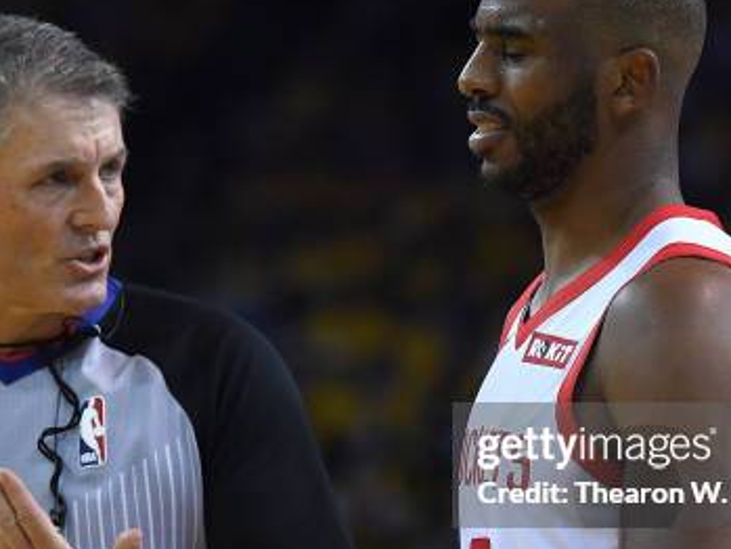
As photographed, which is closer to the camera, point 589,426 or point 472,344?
point 589,426

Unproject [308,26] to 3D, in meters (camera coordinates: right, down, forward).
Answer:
(-0.37, -1.61, 27.50)

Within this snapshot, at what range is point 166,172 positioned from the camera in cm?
2555

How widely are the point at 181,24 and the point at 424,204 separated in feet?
15.0

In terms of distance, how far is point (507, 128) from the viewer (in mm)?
5942

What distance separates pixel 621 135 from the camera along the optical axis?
19.5ft

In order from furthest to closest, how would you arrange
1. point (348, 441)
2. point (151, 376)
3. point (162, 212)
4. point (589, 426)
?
1. point (162, 212)
2. point (348, 441)
3. point (151, 376)
4. point (589, 426)

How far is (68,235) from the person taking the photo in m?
6.40

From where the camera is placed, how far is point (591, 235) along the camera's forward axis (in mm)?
6011

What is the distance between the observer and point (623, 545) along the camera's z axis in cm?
551

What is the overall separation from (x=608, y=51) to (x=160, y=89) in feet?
69.5

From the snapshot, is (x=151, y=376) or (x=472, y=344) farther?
(x=472, y=344)

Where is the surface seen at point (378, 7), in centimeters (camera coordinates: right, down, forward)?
(8, -171, 2712)

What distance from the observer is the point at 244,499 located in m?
6.41

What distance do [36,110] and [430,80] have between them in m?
19.6

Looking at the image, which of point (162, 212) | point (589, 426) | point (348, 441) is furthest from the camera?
point (162, 212)

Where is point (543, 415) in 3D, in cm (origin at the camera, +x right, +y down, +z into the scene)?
(24, 19, 575)

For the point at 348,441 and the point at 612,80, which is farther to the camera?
the point at 348,441

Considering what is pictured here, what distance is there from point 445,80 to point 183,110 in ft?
5.85

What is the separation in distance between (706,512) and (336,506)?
1490 mm

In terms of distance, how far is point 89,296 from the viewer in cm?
644

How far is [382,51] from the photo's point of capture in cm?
2661

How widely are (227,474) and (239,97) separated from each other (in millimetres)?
20361
